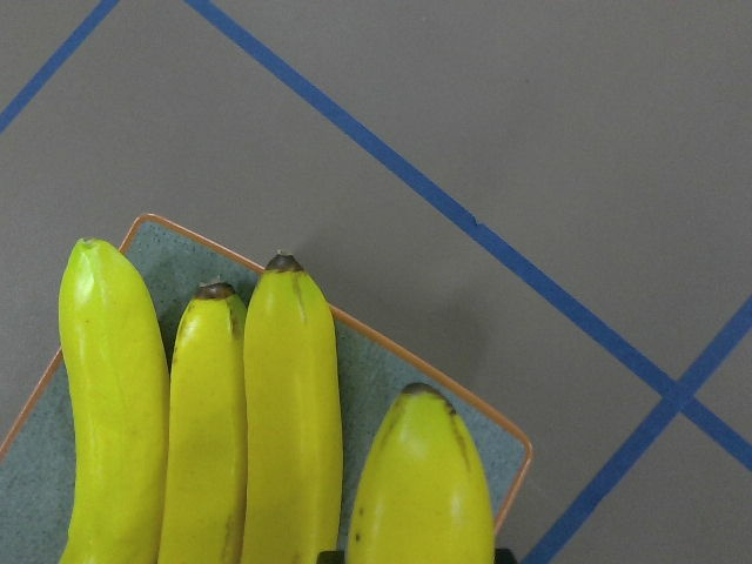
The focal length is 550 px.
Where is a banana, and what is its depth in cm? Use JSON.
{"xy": [111, 340], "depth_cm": 23.0}
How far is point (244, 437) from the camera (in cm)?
23.4
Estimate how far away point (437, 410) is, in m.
0.158
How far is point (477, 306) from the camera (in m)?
0.296
